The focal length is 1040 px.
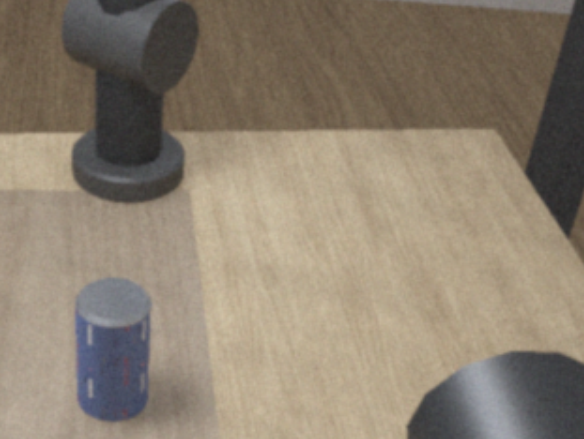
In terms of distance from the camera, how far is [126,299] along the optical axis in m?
0.884

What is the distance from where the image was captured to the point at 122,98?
3.842 feet

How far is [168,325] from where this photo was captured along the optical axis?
1048mm

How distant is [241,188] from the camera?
127.6 centimetres

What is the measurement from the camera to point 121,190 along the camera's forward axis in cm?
120.6

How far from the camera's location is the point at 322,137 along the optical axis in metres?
1.397

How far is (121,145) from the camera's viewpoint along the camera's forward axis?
1.205 meters

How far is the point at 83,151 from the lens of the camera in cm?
124.1

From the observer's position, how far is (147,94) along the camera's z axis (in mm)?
1179
